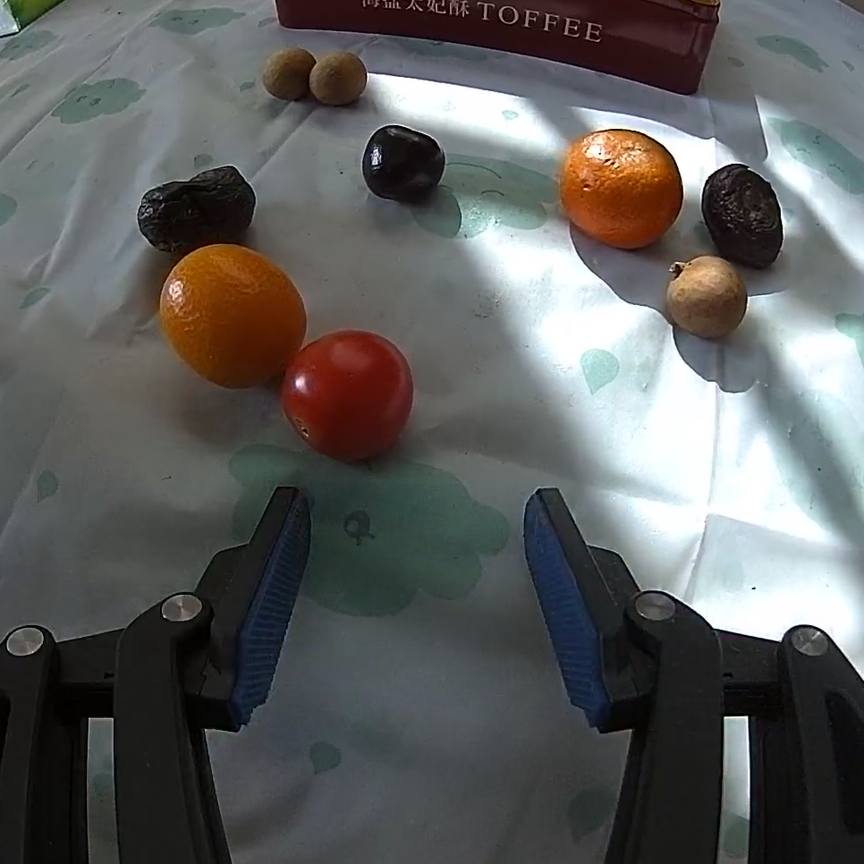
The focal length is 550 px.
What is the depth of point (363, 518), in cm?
12.8
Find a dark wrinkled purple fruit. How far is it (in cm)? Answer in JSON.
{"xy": [739, 199], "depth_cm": 15.9}
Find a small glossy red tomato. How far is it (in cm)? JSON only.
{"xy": [346, 393], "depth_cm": 12.0}
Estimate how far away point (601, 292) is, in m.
0.163
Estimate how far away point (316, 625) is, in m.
0.115
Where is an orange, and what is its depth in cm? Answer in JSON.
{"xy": [232, 312], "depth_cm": 12.7}
